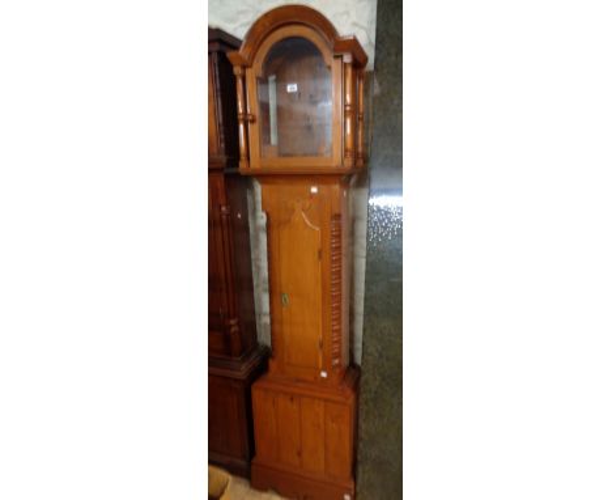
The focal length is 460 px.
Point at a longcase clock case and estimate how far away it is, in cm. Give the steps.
Pixel: (228, 272)
Edge pixels: (220, 33), (236, 473)
Size in the image = √((236 − 220)² + (473 − 33)²) = 440 px
Actual size ≈ 200.0 cm
Distance from the camera = focal length × actual size / size in the image = 460 × 200.0 / 440 = 209.1 cm
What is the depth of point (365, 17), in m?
1.906
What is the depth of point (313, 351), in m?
1.963
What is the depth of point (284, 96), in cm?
191.6
